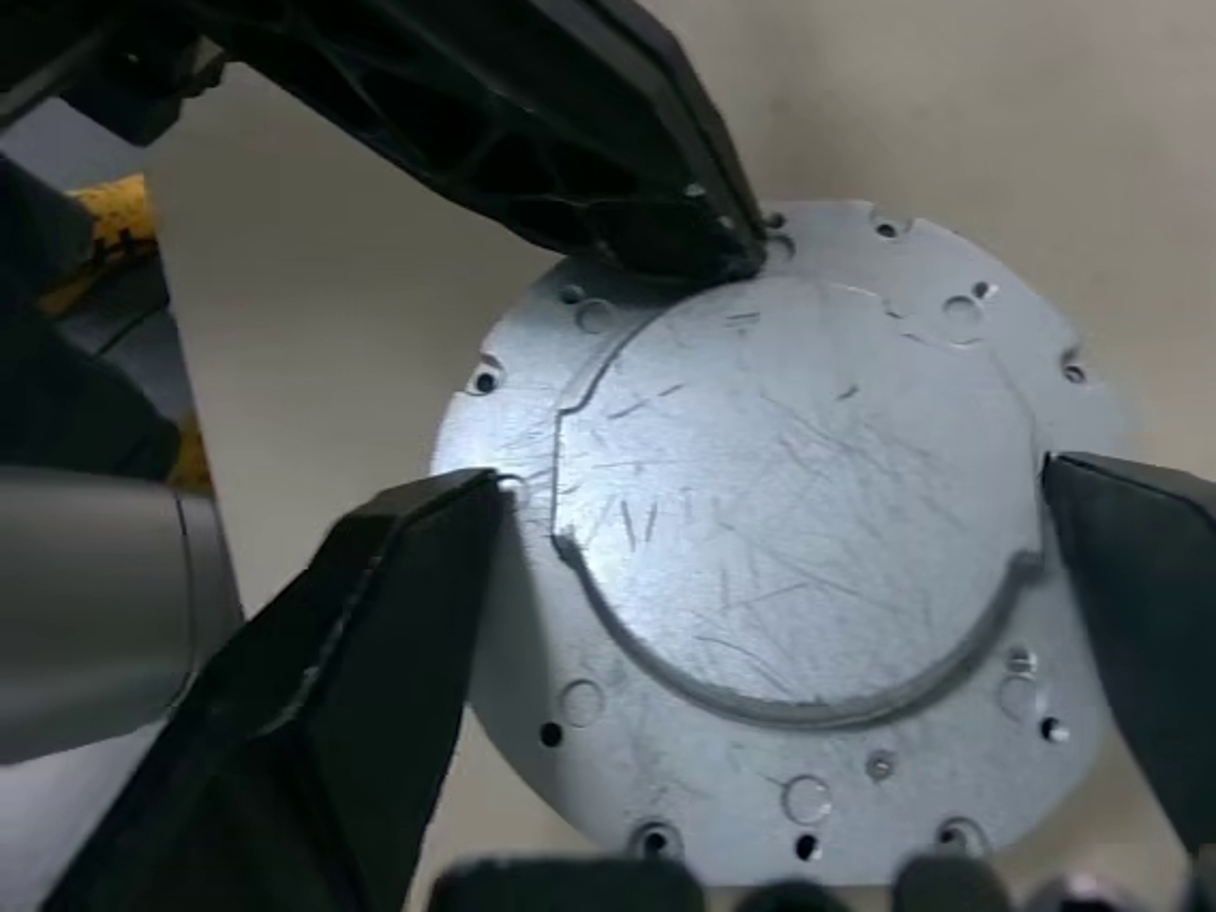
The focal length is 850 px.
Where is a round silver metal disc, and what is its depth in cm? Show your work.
Position in the image: (782, 639)
Edge pixels: (504, 543), (1054, 543)
Size in the image = 1054 - 504 = 550 px
Physical size ~ 6.2 cm
Distance = focal length * physical size / size in the image = 850 * 6.2 / 550 = 9.6 cm
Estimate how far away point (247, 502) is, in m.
0.134
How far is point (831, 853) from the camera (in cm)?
8.3
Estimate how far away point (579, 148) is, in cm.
9.4
